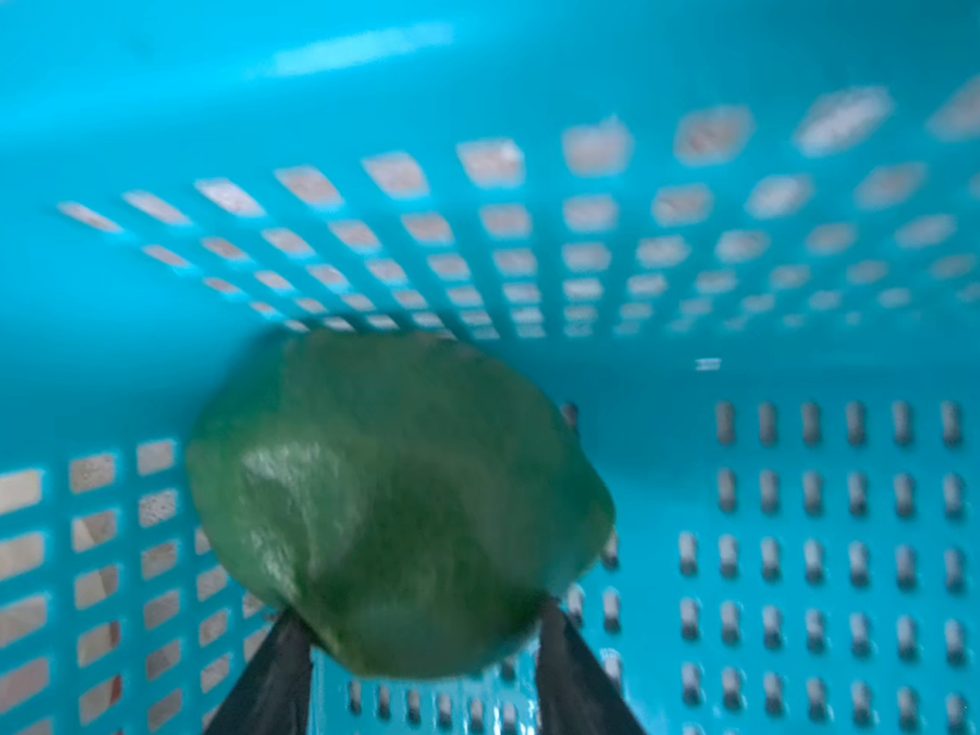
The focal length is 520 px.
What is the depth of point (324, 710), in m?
0.157
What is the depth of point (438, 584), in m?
0.086
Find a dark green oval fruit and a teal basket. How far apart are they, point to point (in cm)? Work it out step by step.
Dark green oval fruit: pixel (401, 495), depth ≈ 8.8 cm
Teal basket: pixel (736, 128), depth ≈ 4.8 cm
Offset in the image plane ≈ 5.5 cm
Depth offset = 8.8 - 4.8 = 4.0 cm
Straight-line distance = sqrt(offset in the image plane^2 + depth offset^2) = sqrt(5.5^2 + 4.0^2) = 6.8 cm
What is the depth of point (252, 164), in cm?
5.2
